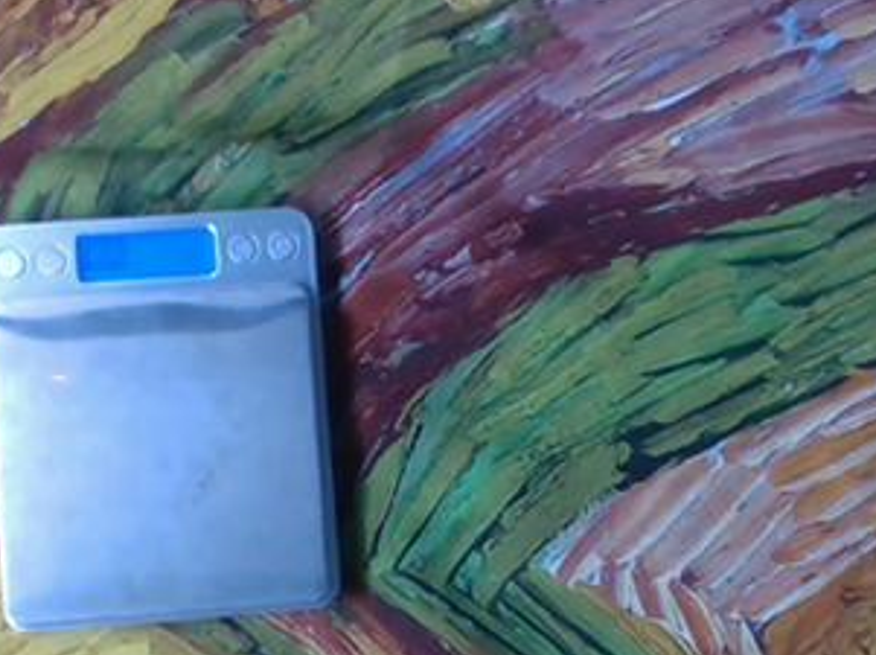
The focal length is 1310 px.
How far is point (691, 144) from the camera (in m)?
0.409
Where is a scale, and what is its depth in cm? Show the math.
Pixel: (161, 411)
Edges: (143, 217), (173, 621)
Span in pixels = sqrt((173 - 143)^2 + (621 - 217)^2) = 405 px
Actual span: about 12.2 cm
Distance from the camera = focal length * actual span / span in pixels = 1310 * 12.2 / 405 = 39.5 cm
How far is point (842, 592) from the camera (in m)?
0.410
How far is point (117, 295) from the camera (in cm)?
39.5
